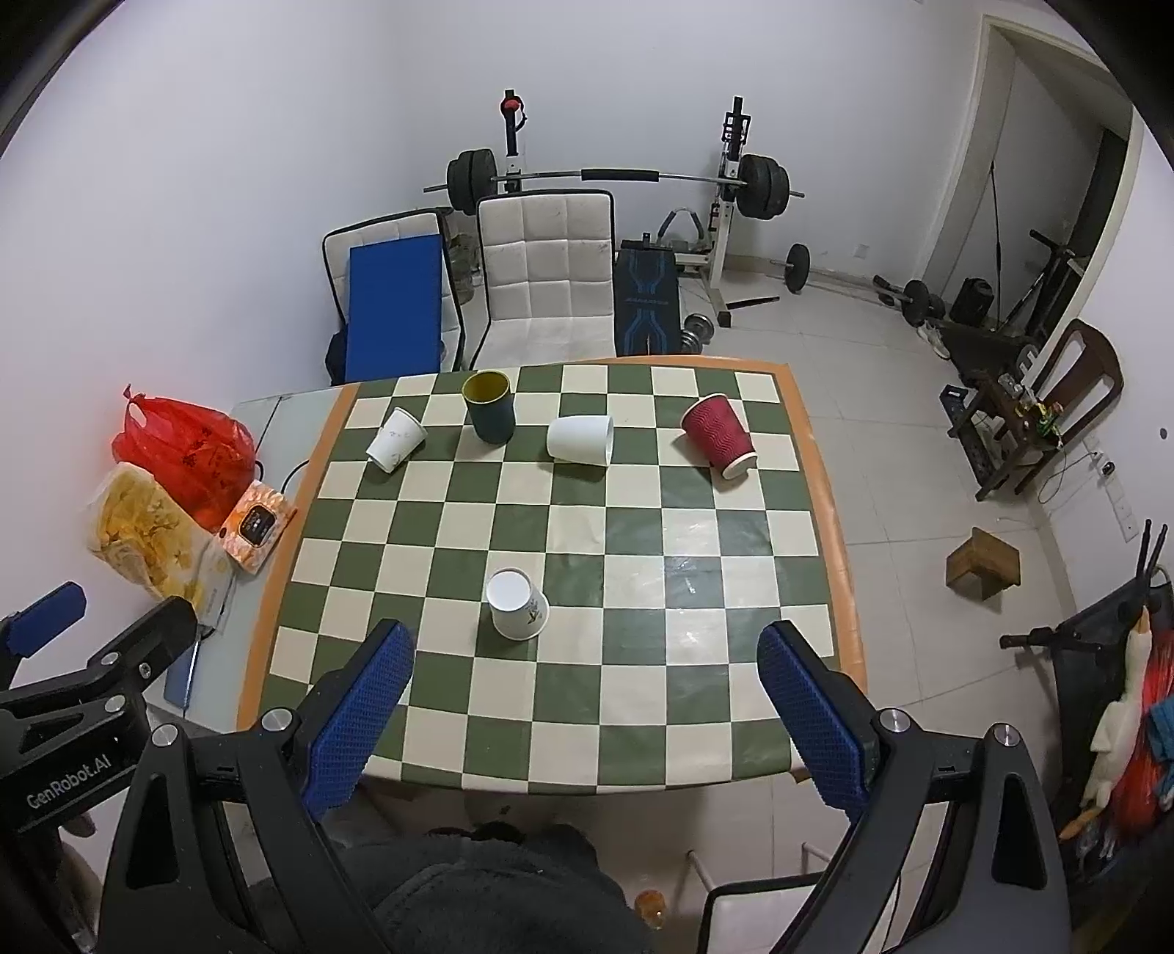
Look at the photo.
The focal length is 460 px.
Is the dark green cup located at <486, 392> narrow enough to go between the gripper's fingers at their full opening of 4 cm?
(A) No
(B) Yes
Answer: A
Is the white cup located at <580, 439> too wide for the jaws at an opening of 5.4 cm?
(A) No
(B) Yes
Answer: B
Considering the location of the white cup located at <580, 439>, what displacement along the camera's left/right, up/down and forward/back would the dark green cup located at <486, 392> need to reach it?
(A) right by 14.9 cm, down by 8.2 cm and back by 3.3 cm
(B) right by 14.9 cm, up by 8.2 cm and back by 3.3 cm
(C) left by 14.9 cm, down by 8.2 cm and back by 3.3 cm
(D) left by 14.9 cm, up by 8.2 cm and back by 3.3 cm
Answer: A
